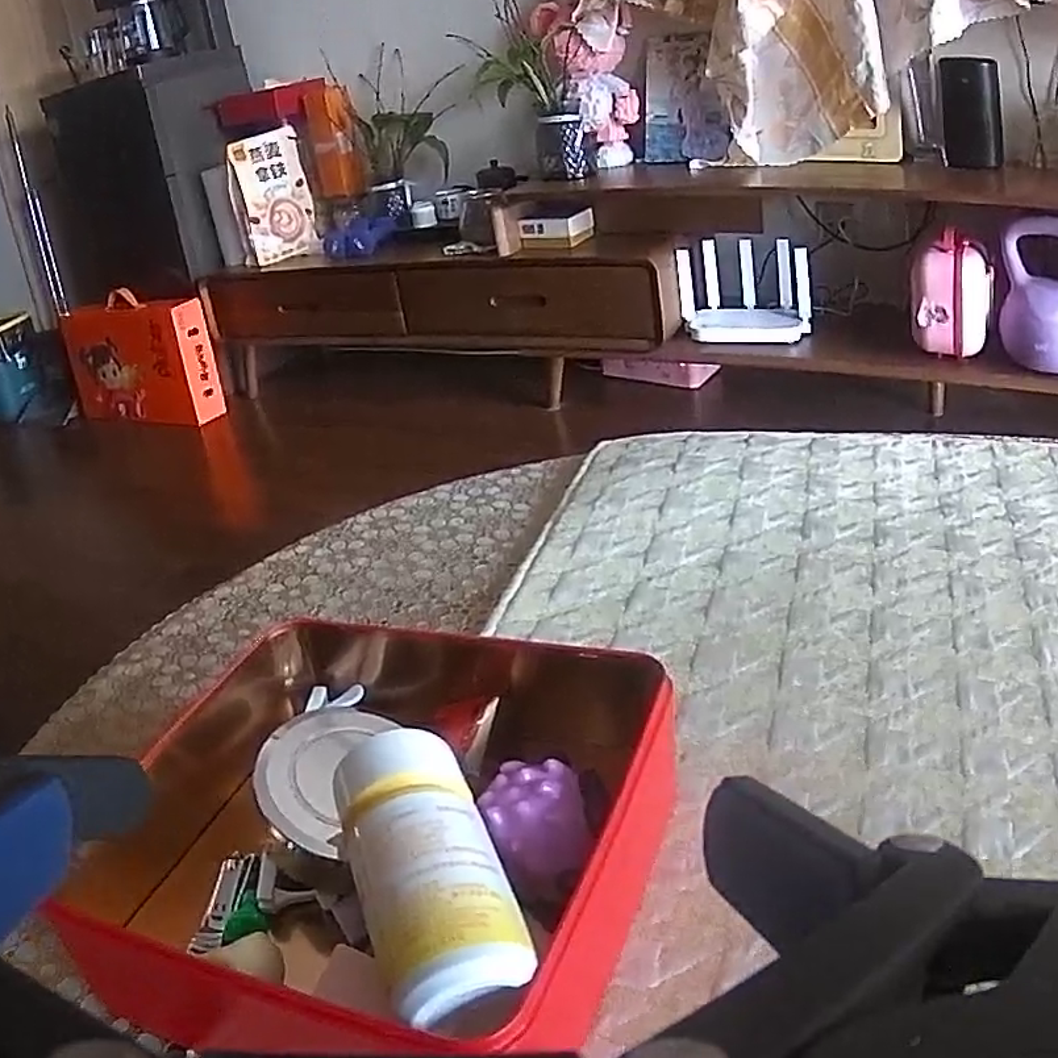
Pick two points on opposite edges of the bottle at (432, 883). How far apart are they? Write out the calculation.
Actual size ≈ 4.3 cm
Edges: (362, 905), (500, 862)
Size in pixels = √((500 - 362)² + (905 - 862)²) = 145 px
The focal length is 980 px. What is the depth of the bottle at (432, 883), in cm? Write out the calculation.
Distance from the camera = focal length · actual size / size in pixels = 980 · 4.3 / 145 = 29.1 cm
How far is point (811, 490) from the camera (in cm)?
56.5
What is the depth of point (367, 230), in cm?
216.8
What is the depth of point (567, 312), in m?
1.872
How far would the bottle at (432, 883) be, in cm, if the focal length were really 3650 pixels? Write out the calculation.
Distance from the camera = focal length · actual size / size in pixels = 3650 · 4.3 / 145 = 108.2 cm
